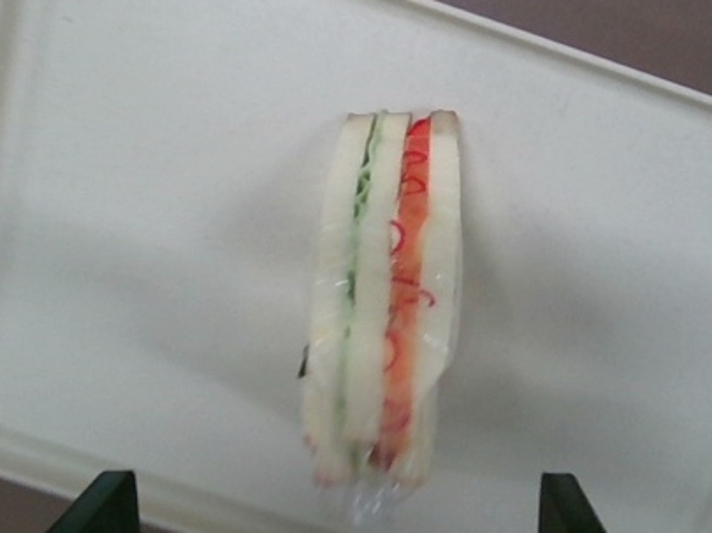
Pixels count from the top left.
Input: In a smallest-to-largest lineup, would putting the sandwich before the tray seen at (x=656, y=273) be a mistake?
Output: No.
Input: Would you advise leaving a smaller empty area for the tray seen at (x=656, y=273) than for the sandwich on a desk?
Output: No.
